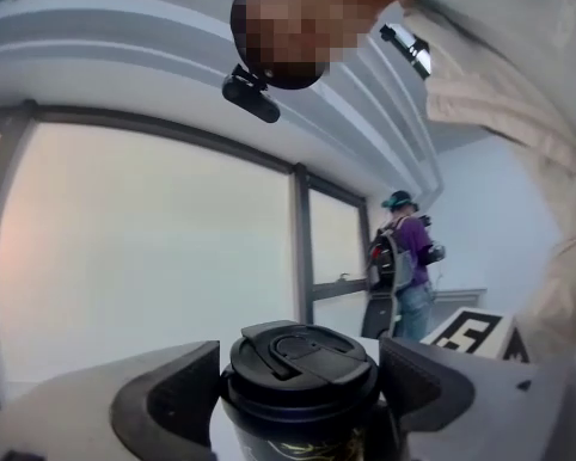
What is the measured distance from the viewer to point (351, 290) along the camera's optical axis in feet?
5.08

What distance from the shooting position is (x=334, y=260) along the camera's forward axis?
147.1cm

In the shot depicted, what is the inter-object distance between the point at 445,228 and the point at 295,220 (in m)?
1.86

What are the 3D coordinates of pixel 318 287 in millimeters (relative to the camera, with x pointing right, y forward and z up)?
(222, 1265, -416)

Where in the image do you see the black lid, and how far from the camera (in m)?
(301,356), 0.080 m

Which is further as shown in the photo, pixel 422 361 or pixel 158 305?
pixel 158 305

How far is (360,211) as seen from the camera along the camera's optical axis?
192.6 centimetres

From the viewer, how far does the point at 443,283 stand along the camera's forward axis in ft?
5.33

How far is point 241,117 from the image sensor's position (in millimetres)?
1003

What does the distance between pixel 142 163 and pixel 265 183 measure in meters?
0.73

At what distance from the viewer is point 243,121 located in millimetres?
1030

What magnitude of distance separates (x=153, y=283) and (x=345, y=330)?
4.901 ft

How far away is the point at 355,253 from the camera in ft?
5.65

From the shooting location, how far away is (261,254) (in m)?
1.07

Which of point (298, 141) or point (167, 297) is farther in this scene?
point (298, 141)

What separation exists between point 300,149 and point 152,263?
1198 millimetres

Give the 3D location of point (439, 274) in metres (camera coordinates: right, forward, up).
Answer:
(1.781, 1.682, -0.471)

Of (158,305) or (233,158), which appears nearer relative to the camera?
(158,305)
